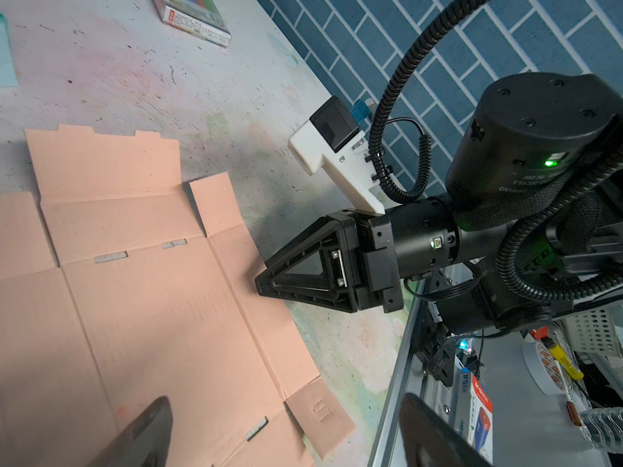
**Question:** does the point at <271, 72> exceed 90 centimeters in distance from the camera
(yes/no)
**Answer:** no

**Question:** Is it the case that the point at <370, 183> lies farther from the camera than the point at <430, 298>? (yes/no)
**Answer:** no

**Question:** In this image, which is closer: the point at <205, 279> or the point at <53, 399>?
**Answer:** The point at <53, 399>, by the look of it.

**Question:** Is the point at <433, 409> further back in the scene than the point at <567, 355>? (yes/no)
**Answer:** no

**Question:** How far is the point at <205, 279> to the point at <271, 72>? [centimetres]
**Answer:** Roughly 40.6 centimeters.

